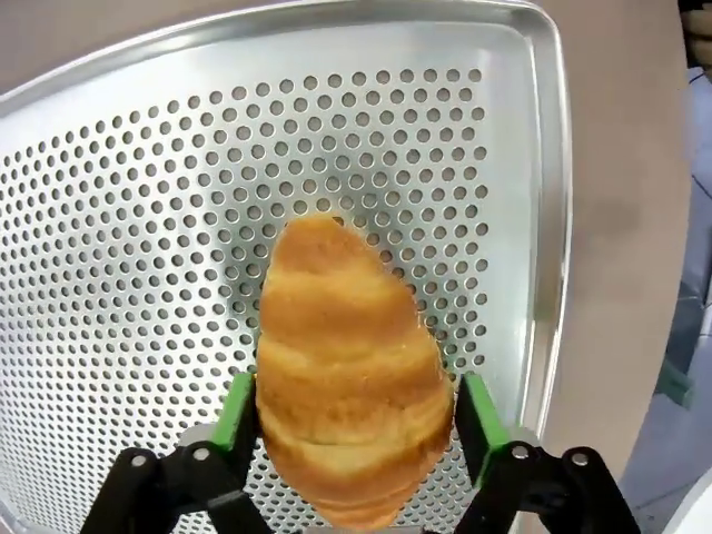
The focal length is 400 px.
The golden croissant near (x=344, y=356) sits 10.7 cm from the camera.
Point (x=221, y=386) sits 16.0 cm from the camera.
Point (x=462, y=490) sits 18.8 cm from the camera.
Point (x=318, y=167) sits 13.5 cm from the camera.
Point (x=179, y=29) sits 10.7 cm from the camera.
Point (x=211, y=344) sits 15.5 cm from the camera.
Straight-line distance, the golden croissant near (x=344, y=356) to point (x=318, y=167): 6.6 cm.
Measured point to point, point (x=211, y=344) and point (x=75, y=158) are 9.4 cm apart.
